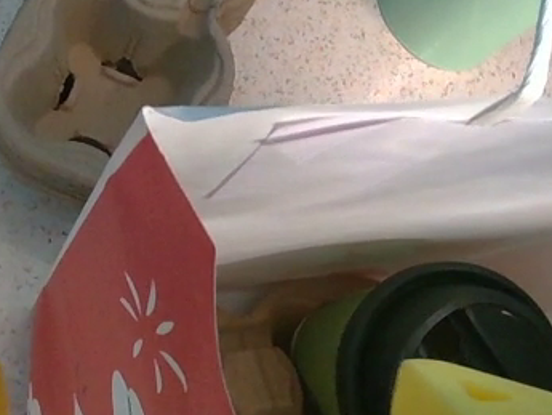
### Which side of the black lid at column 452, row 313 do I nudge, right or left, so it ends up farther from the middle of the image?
Left.

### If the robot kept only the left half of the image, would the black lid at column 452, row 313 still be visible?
No.

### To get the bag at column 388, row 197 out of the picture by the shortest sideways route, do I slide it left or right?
Right.

